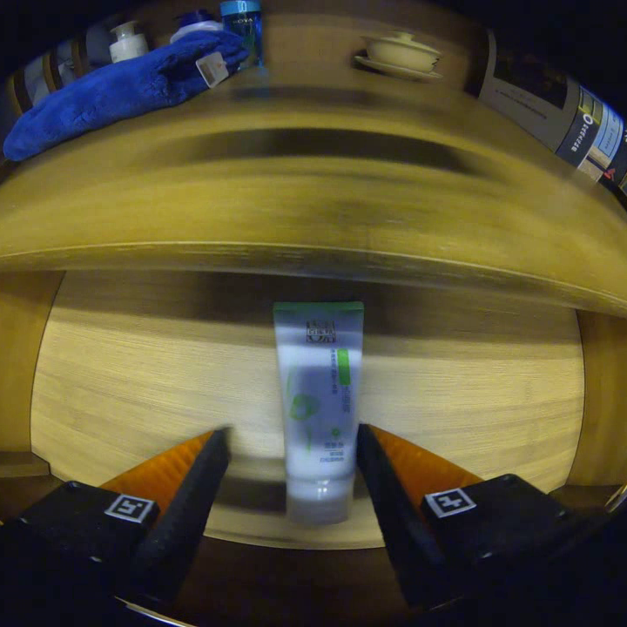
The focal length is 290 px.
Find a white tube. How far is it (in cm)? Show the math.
Pixel: (319, 408)
Opposite edges: (283, 414), (357, 413)
Span in the image = √((357 − 283)² + (414 − 413)²) = 74 px
Real span ≈ 3.7 cm
Distance = focal length × real span ÷ span in the image = 290 × 3.7 ÷ 74 = 14.5 cm
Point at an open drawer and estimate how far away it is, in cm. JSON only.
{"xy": [144, 374], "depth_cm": 16.5}
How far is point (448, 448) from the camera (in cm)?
15.1
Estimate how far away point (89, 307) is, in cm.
17.6
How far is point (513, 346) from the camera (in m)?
0.167
